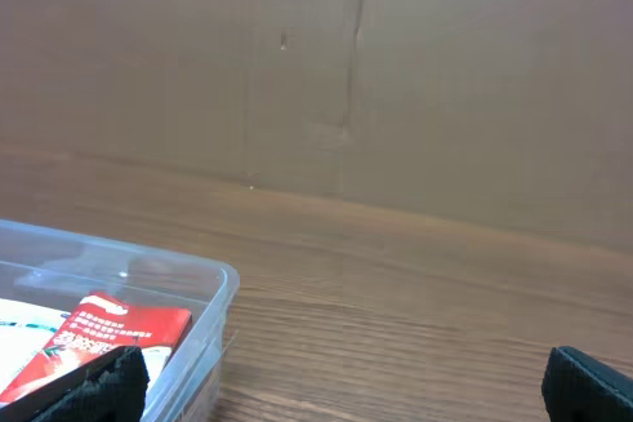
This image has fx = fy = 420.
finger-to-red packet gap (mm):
218
